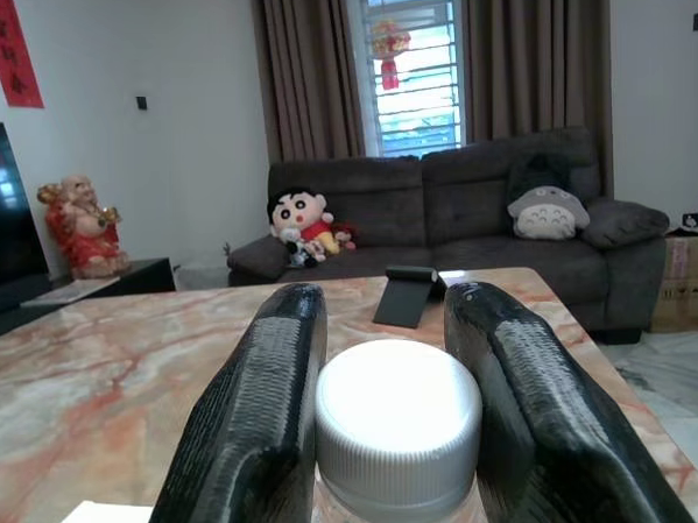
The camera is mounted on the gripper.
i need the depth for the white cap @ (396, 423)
About 0.071 meters.
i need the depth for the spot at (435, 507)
About 0.070 meters.
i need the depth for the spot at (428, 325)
About 0.603 meters.
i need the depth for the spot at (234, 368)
About 0.066 meters.
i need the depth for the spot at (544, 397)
About 0.059 meters.
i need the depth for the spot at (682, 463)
About 0.325 meters.
